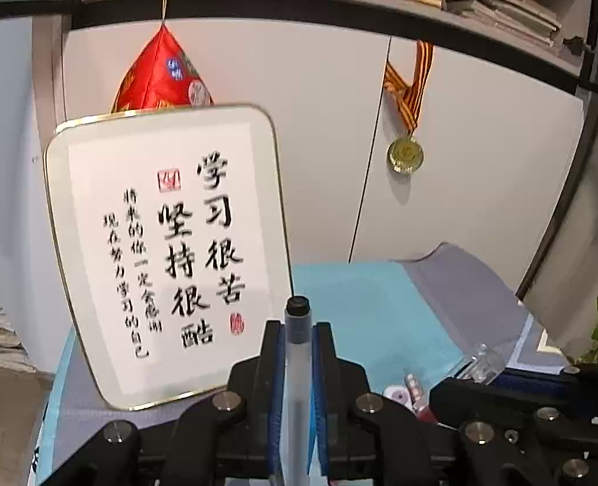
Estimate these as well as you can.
Which of point (294, 120) and point (185, 91) is at the greater distance from the camera? Use a full sentence.
Answer: In terms of distance to the camera, between point (294, 120) and point (185, 91) the larger belongs to point (294, 120).
Which of point (242, 470) and point (324, 175) is at the greater distance from the camera? Use a full sentence.
Answer: In terms of distance to the camera, between point (242, 470) and point (324, 175) the larger belongs to point (324, 175).
Tell me the distance between the camera and point (410, 216). Use a full sentence.
Answer: From the lens, point (410, 216) is about 26.2 inches away.
Quick one: depth of point (564, 69)? Use a full sentence.
Answer: Point (564, 69) appears at a camera distance of 21.2 inches.
So how far away from us is point (387, 249) in this picture? Use a full sentence.
Answer: The depth at point (387, 249) is 27.7 inches.
